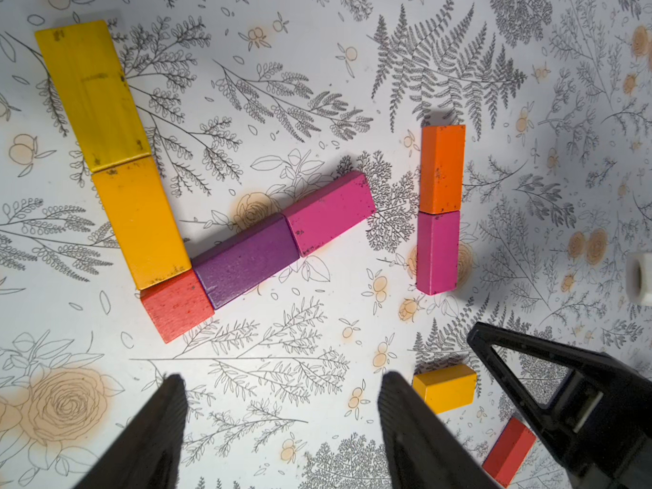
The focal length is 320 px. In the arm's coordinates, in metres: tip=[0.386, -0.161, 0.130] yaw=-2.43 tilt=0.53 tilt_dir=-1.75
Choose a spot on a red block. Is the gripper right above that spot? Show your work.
Red block: pixel (177, 304)
Where the gripper would land: (208, 277)
Gap right in the image ≈ -0.017 m
Gap up in the image ≈ -0.012 m
Image right, in the arm's axes = (cos(yaw), sin(yaw)) = (cos(-2.43), sin(-2.43)) = (-0.757, -0.653)
Image up, in the arm's axes = (-sin(yaw), cos(yaw)) = (0.653, -0.757)
Move = gap right · image right + gap up · image up = -0.017 · (-0.757, -0.653) + (-0.012) · (0.653, -0.757) = (0.005, 0.020) m
Target = tip + move = (0.386, -0.161) + (0.005, 0.020) = (0.391, -0.141) m
Distance to move = √(0.005² + 0.020²) = 0.021 m
Lined up (within 0.02 m)? 0.021 ≥ 0.02, so no
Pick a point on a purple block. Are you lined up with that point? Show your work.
Purple block: pixel (246, 260)
Where the gripper would land: (208, 277)
Gap right in the image ≈ 0.022 m
Gap up in the image ≈ 0.006 m
Image right, in the arm's axes = (cos(yaw), sin(yaw)) = (cos(-2.43), sin(-2.43)) = (-0.757, -0.653)
Image up, in the arm's axes = (-sin(yaw), cos(yaw)) = (0.653, -0.757)
Move = gap right · image right + gap up · image up = 0.022 · (-0.757, -0.653) + 0.006 · (0.653, -0.757) = (-0.013, -0.019) m
Target = tip + move = (0.386, -0.161) + (-0.013, -0.019) = (0.373, -0.180) m
Distance to move = √((-0.013)² + (-0.019)²) = 0.023 m
Lined up (within 0.02 m)? 0.023 ≥ 0.02, so no
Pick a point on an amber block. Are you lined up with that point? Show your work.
Amber block: pixel (141, 223)
Where the gripper would land: (208, 277)
Gap right in the image ≈ -0.032 m
Gap up in the image ≈ 0.032 m
Image right, in the arm's axes = (cos(yaw), sin(yaw)) = (cos(-2.43), sin(-2.43)) = (-0.757, -0.653)
Image up, in the arm's axes = (-sin(yaw), cos(yaw)) = (0.653, -0.757)
Move = gap right · image right + gap up · image up = -0.032 · (-0.757, -0.653) + 0.032 · (0.653, -0.757) = (0.045, -0.003) m
Target = tip + move = (0.386, -0.161) + (0.045, -0.003) = (0.431, -0.164) m
Distance to move = √(0.045² + (-0.003)²) = 0.045 m
Lined up (within 0.02 m)? 0.045 ≥ 0.02, so no
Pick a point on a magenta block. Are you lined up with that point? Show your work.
Magenta block: pixel (329, 213)
Where the gripper would land: (208, 277)
Gap right in the image ≈ 0.077 m
Gap up in the image ≈ 0.030 m
Image right, in the arm's axes = (cos(yaw), sin(yaw)) = (cos(-2.43), sin(-2.43)) = (-0.757, -0.653)
Image up, in the arm's axes = (-sin(yaw), cos(yaw)) = (0.653, -0.757)
Move = gap right · image right + gap up · image up = 0.077 · (-0.757, -0.653) + 0.030 · (0.653, -0.757) = (-0.039, -0.073) m
Target = tip + move = (0.386, -0.161) + (-0.039, -0.073) = (0.347, -0.234) m
Distance to move = √((-0.039)² + (-0.073)²) = 0.083 m
Lined up (within 0.02 m)? 0.083 ≥ 0.02, so no
